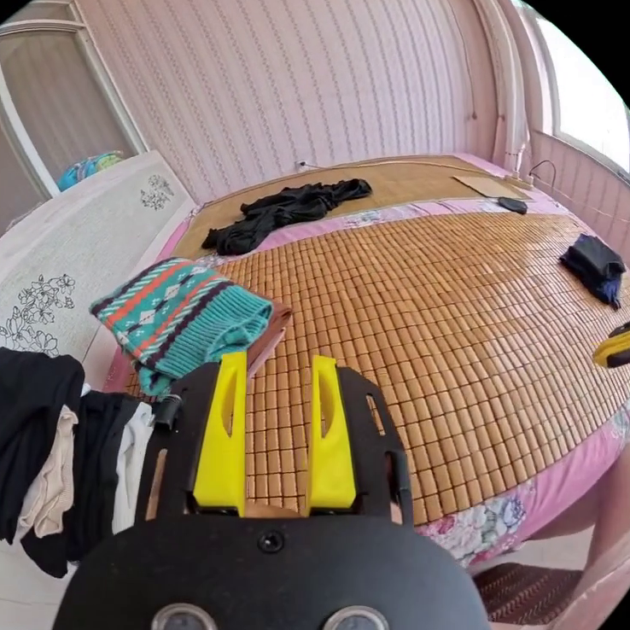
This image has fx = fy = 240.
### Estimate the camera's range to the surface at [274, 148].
1683 mm.

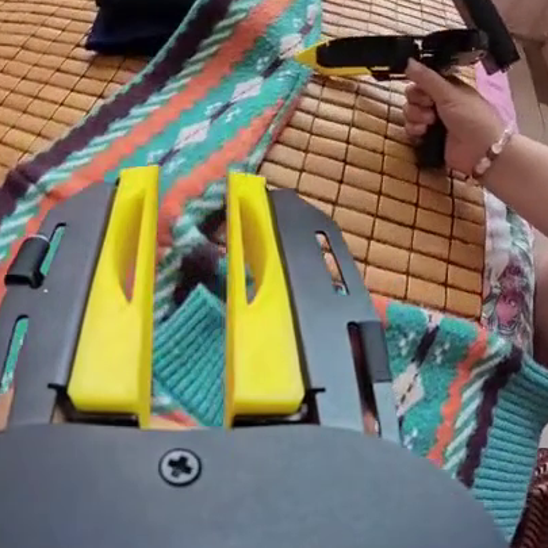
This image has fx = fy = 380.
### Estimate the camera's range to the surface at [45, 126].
386 mm.

